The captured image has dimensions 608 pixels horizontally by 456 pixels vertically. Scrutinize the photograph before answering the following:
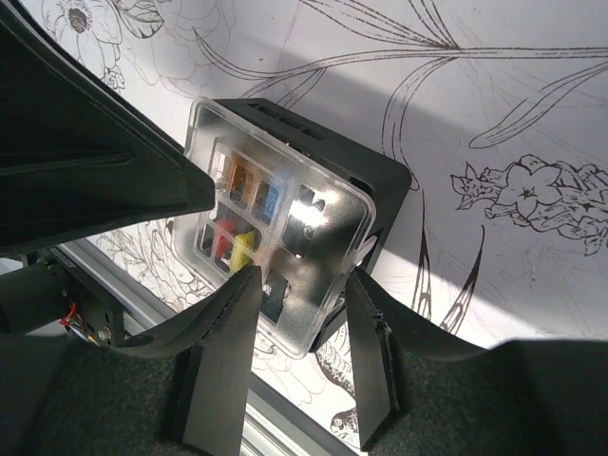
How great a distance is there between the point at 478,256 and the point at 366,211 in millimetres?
54

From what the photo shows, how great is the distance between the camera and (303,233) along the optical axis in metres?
0.138

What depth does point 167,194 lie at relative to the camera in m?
0.135

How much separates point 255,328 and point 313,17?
0.411 feet

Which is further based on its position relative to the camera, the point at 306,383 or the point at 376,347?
the point at 306,383

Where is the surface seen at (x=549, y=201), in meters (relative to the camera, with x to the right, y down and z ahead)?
(0.081, -0.009, 0.123)

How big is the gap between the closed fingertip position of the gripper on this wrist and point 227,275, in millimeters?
38

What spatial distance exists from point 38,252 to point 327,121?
387mm

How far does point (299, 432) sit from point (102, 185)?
0.209 meters

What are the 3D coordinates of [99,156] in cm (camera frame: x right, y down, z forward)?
(-6.5, -2.3, 11.6)

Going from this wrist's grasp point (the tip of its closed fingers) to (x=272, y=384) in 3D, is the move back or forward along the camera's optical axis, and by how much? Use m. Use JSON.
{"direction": "forward", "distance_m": 0.097}

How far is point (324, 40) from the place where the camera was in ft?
0.498

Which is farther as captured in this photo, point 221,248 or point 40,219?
point 221,248

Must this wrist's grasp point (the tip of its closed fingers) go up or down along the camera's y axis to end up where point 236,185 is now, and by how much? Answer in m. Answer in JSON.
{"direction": "up", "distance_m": 0.036}

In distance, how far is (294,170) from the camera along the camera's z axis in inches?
5.25

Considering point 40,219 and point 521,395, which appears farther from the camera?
point 40,219

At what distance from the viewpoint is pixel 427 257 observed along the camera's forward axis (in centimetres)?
15.5

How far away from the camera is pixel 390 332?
0.270ft

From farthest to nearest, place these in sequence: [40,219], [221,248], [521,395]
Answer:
1. [221,248]
2. [40,219]
3. [521,395]

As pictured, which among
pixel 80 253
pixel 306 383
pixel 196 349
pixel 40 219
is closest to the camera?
pixel 196 349

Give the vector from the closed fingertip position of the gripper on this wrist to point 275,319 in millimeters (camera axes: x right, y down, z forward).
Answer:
(-8, 20, 10)

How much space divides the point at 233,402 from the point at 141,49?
0.212m

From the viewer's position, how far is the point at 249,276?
12.6cm

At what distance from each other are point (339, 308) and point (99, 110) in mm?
108

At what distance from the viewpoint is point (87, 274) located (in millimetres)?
364

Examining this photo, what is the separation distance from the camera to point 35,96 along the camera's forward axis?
0.335 feet

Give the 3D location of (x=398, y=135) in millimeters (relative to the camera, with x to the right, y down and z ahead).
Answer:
(36, -37, 146)
